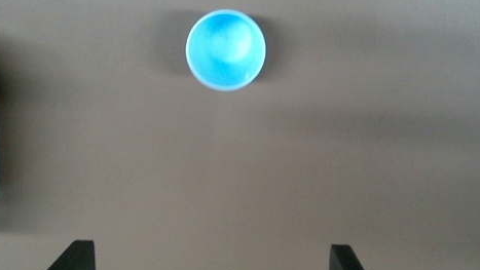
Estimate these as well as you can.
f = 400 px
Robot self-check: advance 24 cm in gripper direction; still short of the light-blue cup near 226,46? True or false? true
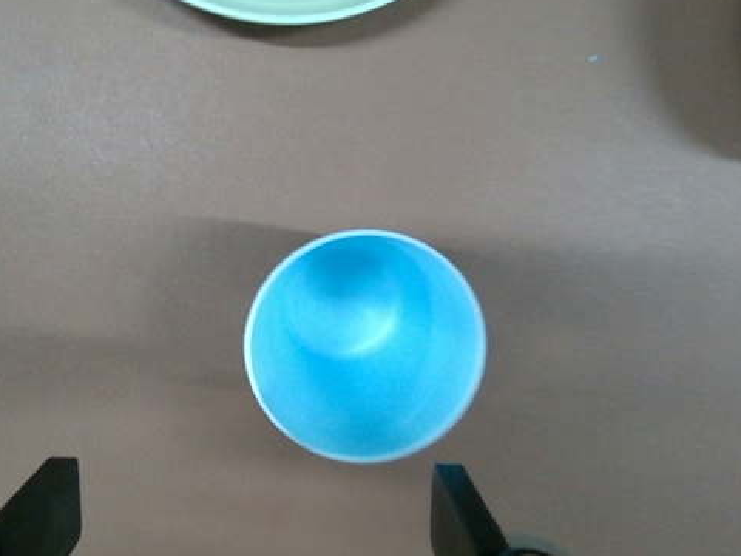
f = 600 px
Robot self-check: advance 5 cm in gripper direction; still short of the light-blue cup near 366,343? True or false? true
